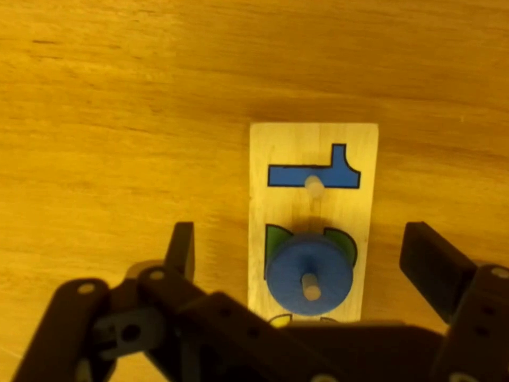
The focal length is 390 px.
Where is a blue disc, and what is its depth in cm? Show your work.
Location: (308, 253)
Edge pixels: (275, 252), (344, 298)
Apparent size = √((344 − 275)² + (298 − 252)²) = 83 px
Real size ≈ 3.6 cm
Distance from the camera = focal length × real size / apparent size = 390 × 3.6 / 83 = 16.9 cm
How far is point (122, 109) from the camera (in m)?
0.178
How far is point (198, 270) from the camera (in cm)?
19.8
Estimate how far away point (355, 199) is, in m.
0.176
